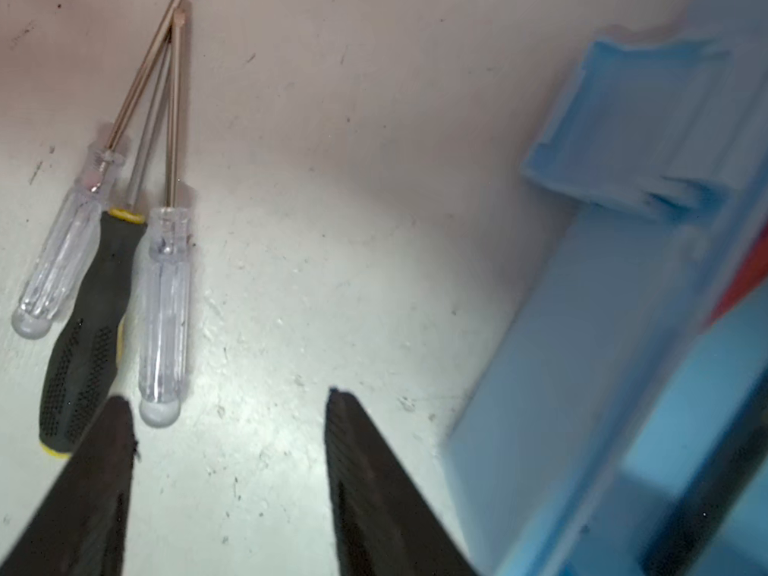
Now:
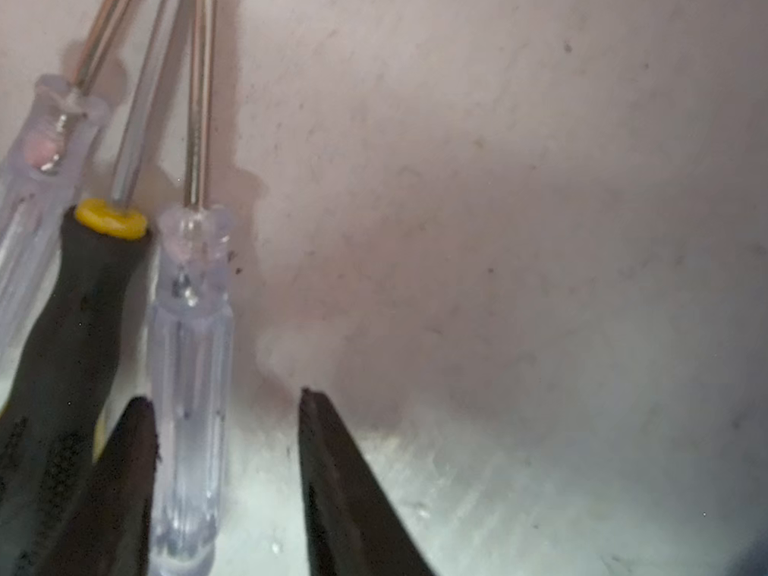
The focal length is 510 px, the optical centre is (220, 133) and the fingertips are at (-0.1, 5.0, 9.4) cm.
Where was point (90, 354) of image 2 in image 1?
[116, 284]
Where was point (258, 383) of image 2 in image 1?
[204, 305]
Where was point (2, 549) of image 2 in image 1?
[70, 389]
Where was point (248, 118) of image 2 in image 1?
[196, 161]
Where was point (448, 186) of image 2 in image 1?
[298, 192]
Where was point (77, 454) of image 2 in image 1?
[109, 339]
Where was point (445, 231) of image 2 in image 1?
[298, 216]
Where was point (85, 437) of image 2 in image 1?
[113, 330]
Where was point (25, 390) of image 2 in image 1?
[82, 305]
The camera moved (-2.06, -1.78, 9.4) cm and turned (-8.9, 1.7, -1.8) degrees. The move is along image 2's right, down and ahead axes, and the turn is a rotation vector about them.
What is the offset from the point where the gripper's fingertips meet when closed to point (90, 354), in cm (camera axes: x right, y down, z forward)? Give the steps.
In image 1: (116, 284)
Lens distortion: small
Corrected for the turn = (116, 284) rotated by (8.9, -1.7, 1.8) degrees = (100, 198)
Parallax in y = 198 − 354 = -156 px
Pixels from centre = 198 − 133 = 65 px
Depth = (focal length × move down − pixels from centre × move ahead) / parallax = (510 × (-1.78) − 65 × 9.4) / (-156) = (-907.8 − 611) / (-156) = -1518.8 / (-156) = 9.7 cm
Right of the camera ≈ -2.5 cm
Down from the camera ≈ 4.0 cm
Offset = (right, down, depth) − fingertips = (-2.5, 4.0, 9.7) − (-0.1, 5.0, 9.4) = (-2.4, -1.0, 0.3) cm
Would closing now pinch that exact spot? maybe
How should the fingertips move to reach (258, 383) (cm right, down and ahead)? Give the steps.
In image 1: (204, 305)
Lens distortion: small
Corrected for the turn = (204, 305) rotated by (8.9, -1.7, 1.8) degrees = (186, 220)
Parallax in y = 220 − 383 = -163 px
Pixels from centre = 220 − 133 = 87 px
Depth = (focal length × move down − pixels from centre × move ahead) / parallax = (510 × (-1.78) − 87 × 9.4) / (-163) = (-907.8 − 817.8) / (-163) = -1725.6 / (-163) = 10.6 cm
Right of the camera ≈ 0.8 cm
Down from the camera ≈ 4.9 cm
Offset = (right, down, depth) − fingertips = (0.8, 4.9, 10.6) − (-0.1, 5.0, 9.4) = (0.9, -0.1, 1.2) cm
Would closing now pinch that exact spot? maybe
